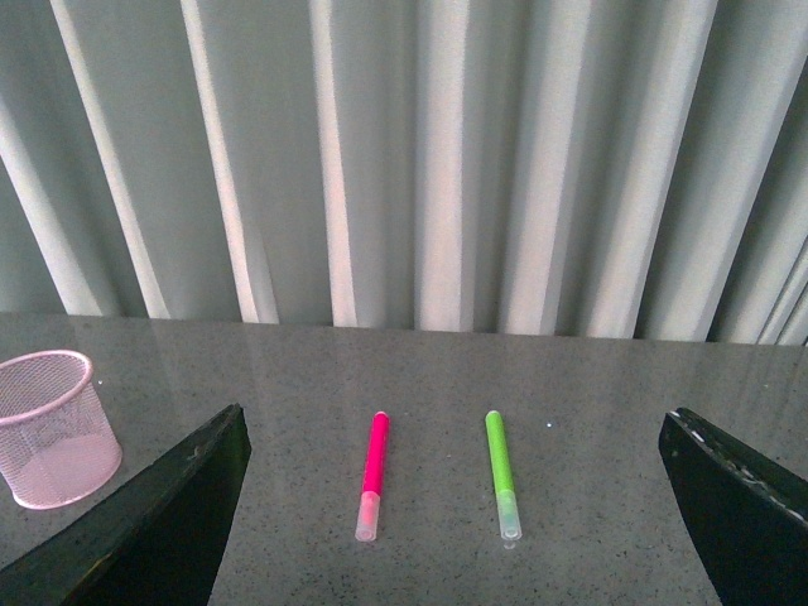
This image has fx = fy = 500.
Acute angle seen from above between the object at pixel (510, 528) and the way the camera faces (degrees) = 3
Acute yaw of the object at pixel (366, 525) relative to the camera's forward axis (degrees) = 3
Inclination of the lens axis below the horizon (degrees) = 28
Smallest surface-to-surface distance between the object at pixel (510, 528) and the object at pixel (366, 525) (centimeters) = 9.2
